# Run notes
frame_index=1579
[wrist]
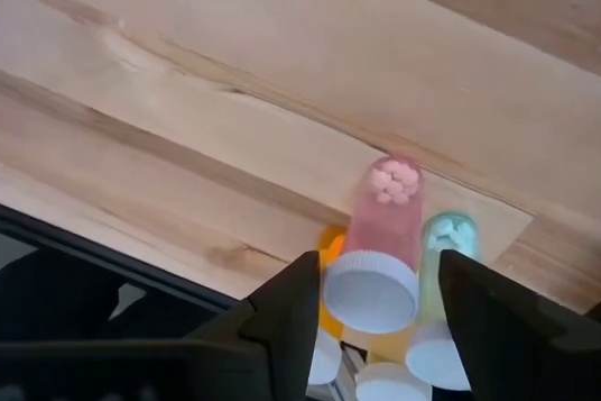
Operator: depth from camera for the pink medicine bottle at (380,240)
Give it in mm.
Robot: 115
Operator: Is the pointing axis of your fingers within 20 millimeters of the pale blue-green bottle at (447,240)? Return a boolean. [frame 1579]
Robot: False
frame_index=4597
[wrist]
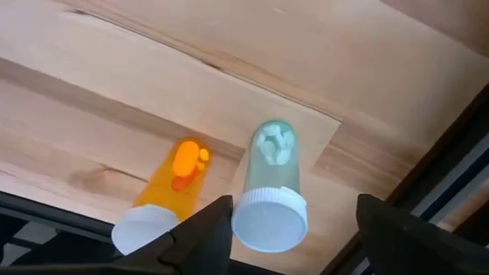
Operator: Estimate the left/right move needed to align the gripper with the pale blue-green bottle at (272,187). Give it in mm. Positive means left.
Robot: 11
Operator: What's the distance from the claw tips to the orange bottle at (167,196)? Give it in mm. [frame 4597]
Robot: 54
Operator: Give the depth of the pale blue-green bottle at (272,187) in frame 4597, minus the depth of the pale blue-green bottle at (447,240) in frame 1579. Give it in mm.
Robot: -52
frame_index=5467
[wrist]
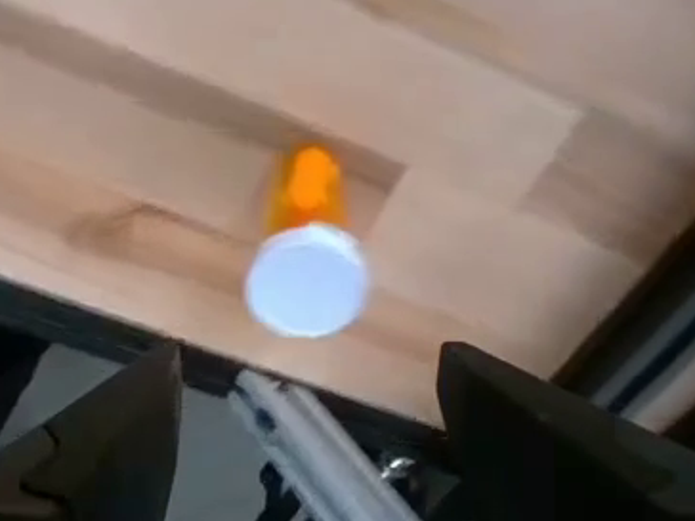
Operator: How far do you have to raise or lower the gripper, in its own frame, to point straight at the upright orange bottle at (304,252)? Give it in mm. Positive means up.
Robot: 10
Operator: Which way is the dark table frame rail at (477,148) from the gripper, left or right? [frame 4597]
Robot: right
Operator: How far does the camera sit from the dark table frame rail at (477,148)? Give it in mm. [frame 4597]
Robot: 129
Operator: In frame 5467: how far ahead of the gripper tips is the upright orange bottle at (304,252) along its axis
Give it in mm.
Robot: 32
